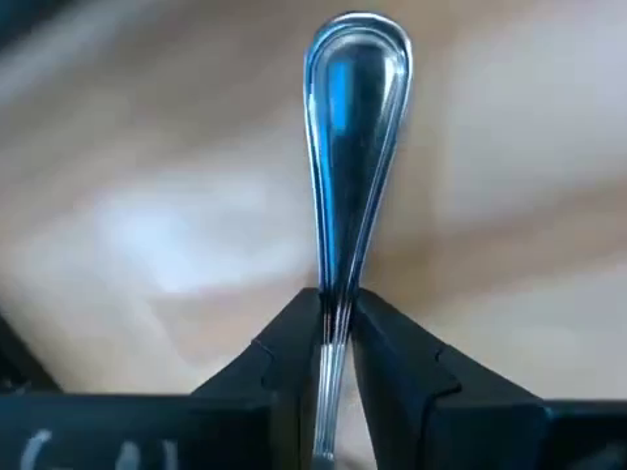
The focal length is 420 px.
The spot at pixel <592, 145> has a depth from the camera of 8.9cm.
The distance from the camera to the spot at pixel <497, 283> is 10.4cm.
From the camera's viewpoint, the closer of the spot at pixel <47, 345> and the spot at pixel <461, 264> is the spot at pixel <461, 264>.
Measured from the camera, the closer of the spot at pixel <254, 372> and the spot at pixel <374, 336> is the spot at pixel <254, 372>.
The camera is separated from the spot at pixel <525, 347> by 11.1cm.
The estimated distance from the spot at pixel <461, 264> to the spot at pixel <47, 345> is 12.7cm.
